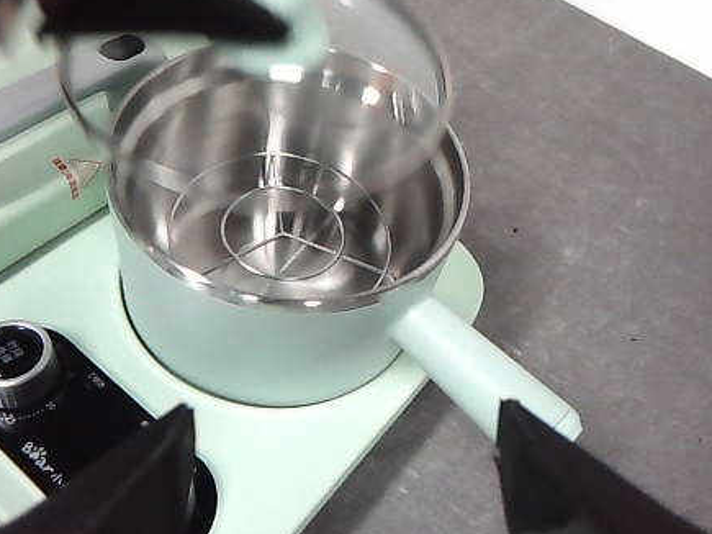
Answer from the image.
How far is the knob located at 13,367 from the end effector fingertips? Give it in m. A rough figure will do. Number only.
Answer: 0.23
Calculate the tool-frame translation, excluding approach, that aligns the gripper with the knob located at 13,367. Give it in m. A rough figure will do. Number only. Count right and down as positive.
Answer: -0.14, 0.09
